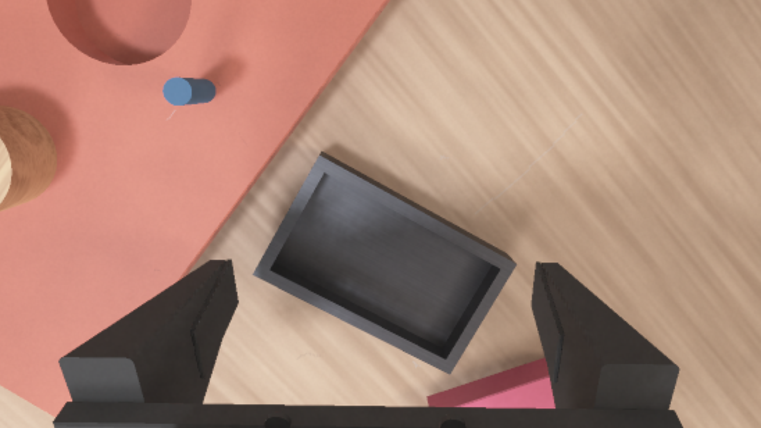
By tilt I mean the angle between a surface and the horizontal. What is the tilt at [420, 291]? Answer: 0 deg
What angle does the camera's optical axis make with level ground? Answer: 77 deg
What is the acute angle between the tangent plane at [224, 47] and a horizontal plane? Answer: 0 deg
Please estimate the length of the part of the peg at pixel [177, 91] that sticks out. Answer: 2.7 cm
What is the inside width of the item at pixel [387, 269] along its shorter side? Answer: 3.9 cm
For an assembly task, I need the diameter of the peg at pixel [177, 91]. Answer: 0.7 cm
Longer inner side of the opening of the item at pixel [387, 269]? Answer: 7.1 cm
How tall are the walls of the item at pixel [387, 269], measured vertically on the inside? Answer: 1.0 cm
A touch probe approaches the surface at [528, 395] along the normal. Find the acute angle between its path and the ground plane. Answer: 90 deg
